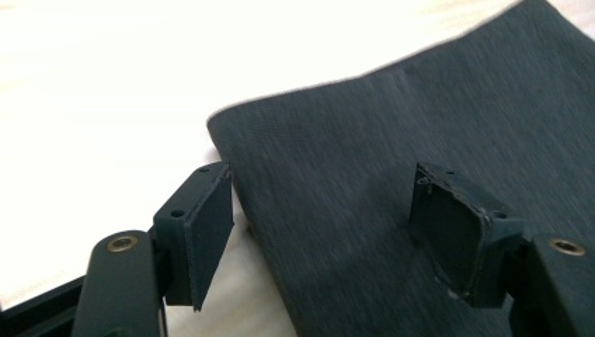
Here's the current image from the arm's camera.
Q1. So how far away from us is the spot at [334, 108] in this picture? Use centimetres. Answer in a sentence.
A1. From where the picture was taken, the spot at [334, 108] is about 13.1 cm away.

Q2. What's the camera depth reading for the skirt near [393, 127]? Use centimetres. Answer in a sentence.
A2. The distance from the camera to the skirt near [393, 127] is 13.4 cm.

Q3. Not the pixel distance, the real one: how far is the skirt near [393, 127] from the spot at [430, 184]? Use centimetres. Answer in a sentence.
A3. Measured point to point, the skirt near [393, 127] and the spot at [430, 184] are 5.2 cm apart.

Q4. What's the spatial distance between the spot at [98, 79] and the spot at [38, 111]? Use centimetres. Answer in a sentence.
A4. The spot at [98, 79] and the spot at [38, 111] sit about 2.6 cm from each other.

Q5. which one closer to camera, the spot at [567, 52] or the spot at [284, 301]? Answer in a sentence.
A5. Out of the spot at [567, 52] and the spot at [284, 301], closest to the camera is the spot at [284, 301].

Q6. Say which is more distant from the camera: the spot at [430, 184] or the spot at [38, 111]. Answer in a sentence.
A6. Depth comparison of the spot at [430, 184] and the spot at [38, 111]: the farther is the spot at [38, 111].

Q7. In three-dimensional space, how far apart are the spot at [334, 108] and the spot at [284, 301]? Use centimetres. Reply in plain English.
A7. Straight-line distance, the spot at [334, 108] to the spot at [284, 301]: 7.9 cm.

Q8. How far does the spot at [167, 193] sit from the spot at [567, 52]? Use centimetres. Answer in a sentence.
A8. From the spot at [567, 52] to the spot at [167, 193] it is 20.7 cm.

